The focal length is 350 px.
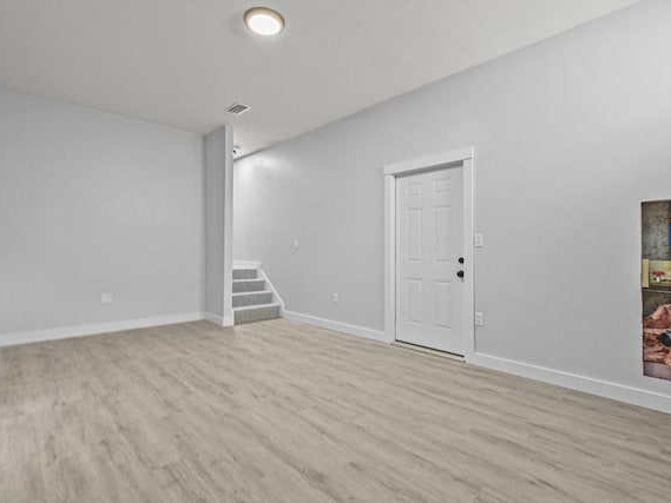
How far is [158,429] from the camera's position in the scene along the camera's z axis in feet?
7.14

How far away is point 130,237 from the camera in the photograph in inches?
196

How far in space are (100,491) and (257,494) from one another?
0.70 metres

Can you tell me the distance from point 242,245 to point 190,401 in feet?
14.8

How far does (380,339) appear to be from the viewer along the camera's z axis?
14.0 ft

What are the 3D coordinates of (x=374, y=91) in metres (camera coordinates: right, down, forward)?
(0.44, -1.80, 3.96)

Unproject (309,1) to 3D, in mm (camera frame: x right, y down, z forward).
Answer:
(-182, -1797, 2556)

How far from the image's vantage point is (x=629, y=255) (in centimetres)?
251

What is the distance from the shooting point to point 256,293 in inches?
227

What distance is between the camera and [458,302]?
3.57 metres

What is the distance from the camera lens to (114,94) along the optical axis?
166 inches

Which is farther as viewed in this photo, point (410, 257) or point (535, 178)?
point (410, 257)

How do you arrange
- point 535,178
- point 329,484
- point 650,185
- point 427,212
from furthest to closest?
point 427,212, point 535,178, point 650,185, point 329,484

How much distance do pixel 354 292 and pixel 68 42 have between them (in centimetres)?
377

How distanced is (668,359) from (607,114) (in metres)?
1.80

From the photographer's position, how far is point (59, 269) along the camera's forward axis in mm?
4442

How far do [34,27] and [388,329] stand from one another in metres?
4.27

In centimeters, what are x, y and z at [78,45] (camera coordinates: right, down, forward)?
(-224, -181, 318)

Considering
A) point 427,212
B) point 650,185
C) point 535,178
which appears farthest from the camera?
point 427,212

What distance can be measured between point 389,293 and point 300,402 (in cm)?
195

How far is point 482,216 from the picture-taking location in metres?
3.32
